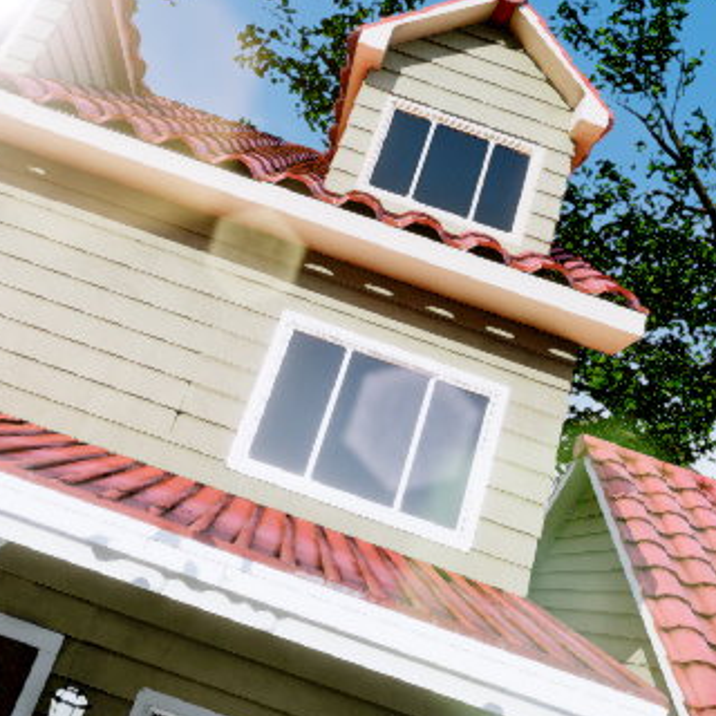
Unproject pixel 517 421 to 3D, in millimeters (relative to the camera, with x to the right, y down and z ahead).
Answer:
(1306, 509, 6018)

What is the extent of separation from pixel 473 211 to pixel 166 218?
2757 millimetres

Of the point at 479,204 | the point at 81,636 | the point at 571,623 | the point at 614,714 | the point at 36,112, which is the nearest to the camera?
the point at 614,714

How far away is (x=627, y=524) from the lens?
8520mm

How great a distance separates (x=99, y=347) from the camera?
18.5 feet

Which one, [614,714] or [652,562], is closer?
[614,714]

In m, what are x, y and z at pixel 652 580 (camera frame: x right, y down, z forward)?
(3.01, 2.27, 7.66)

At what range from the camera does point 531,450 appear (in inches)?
235

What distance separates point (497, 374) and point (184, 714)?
351 cm

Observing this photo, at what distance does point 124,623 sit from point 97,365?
1935 millimetres

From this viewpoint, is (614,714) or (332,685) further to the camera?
(332,685)

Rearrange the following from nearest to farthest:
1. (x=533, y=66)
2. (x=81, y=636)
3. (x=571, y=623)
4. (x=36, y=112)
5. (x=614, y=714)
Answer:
(x=614, y=714), (x=81, y=636), (x=36, y=112), (x=533, y=66), (x=571, y=623)

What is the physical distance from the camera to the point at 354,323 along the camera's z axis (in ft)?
19.9

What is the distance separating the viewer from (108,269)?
19.2 feet

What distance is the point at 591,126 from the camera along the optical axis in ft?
22.1

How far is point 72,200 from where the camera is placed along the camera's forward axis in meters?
5.98

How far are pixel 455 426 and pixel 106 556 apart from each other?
3.29 m

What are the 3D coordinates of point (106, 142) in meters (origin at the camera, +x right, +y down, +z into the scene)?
(-2.06, -1.77, 5.66)

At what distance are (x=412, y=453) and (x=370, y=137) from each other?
2.94 metres

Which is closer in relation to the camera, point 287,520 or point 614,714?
point 614,714

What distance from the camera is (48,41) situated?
640 centimetres

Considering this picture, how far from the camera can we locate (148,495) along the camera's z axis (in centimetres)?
409

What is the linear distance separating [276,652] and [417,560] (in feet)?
4.02
